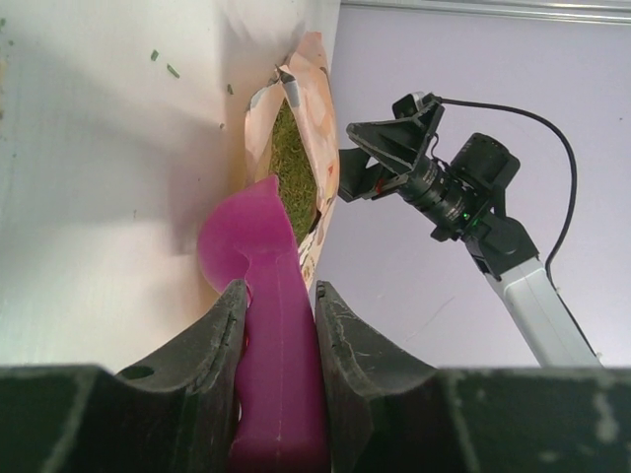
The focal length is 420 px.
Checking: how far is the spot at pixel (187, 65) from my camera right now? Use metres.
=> around 0.194 metres
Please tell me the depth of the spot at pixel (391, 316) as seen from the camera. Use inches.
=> around 34.3 inches
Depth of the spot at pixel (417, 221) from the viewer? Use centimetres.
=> around 86.0 centimetres
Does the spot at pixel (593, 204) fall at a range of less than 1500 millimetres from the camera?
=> yes
